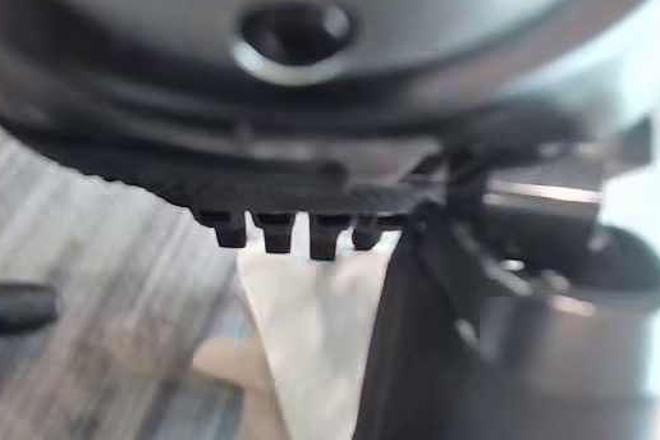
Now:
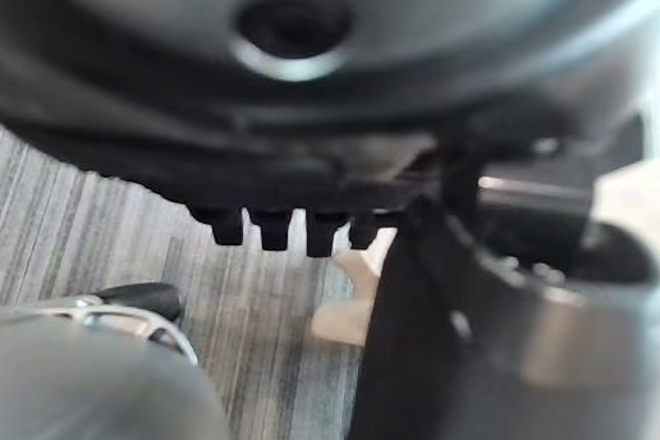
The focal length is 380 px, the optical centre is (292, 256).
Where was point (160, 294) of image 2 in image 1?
[33, 296]
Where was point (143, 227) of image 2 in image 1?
[40, 220]
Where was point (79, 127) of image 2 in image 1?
on the gripper
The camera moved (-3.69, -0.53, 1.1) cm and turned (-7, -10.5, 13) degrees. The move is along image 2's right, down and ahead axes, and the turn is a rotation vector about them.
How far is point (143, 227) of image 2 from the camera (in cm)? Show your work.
In image 1: (40, 220)
Lens distortion: small
Corrected for the turn = (40, 220) rotated by (7, 10.5, -13) degrees = (122, 224)
Shift in x = 122 - 143 = -21 px
Pixels from centre = 122 - 292 = -170 px
Depth = (focal length · move right - pixels from centre · move ahead) / shift = (380 · (-3.69) - (-170) · 1.1) / (-21) = (-1402.2 - (-187)) / (-21) = -1215.2 / (-21) = 57.9 cm
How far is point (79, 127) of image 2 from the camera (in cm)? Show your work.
In image 1: it moves with the camera, so can't triangulate
Depth by eye ≈ 6.1 cm
